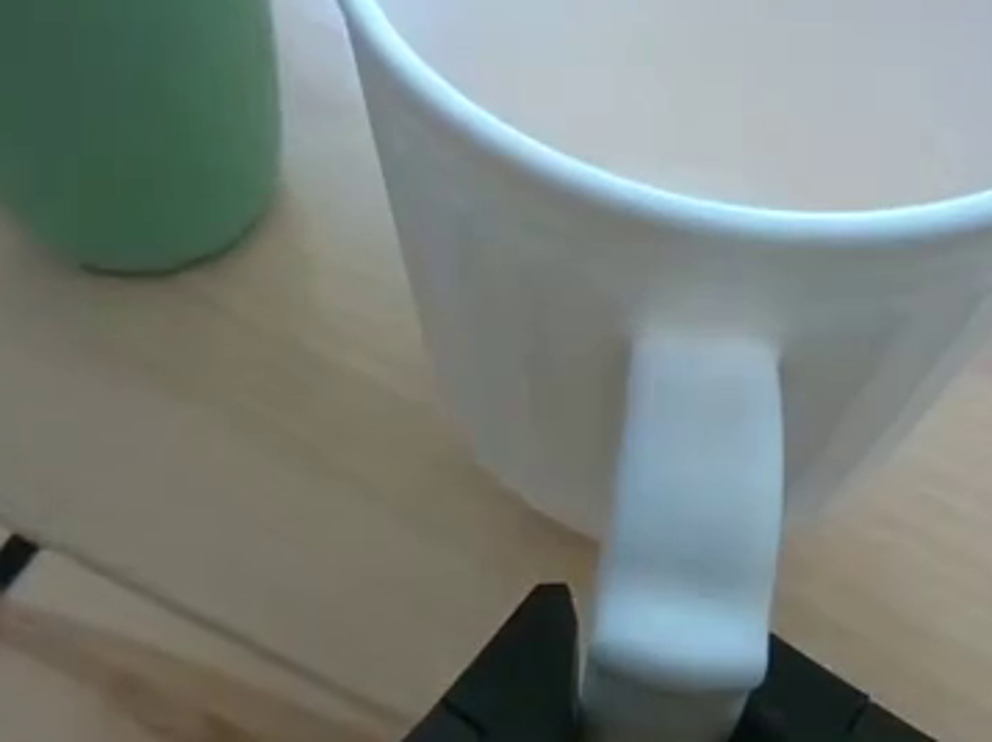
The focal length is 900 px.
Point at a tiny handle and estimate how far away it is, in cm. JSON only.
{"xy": [691, 544], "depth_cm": 7.4}
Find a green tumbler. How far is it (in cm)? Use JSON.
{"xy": [87, 84], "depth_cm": 14.7}
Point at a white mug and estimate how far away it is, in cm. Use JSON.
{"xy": [746, 181], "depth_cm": 13.5}
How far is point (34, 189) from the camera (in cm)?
16.7
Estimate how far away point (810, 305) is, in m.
0.07
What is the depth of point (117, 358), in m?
0.18
